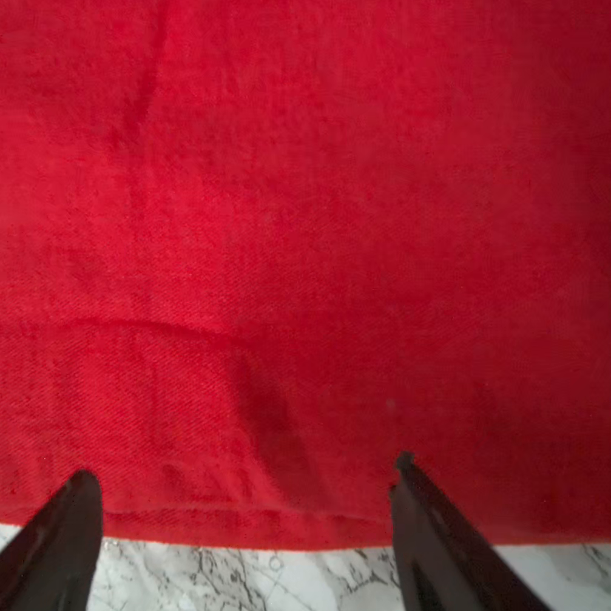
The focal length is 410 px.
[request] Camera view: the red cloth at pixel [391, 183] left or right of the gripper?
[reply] right
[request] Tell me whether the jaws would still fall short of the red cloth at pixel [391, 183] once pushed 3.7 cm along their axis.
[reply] yes
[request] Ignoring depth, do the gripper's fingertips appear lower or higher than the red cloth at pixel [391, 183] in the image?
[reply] lower
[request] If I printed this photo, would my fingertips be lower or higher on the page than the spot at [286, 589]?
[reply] higher
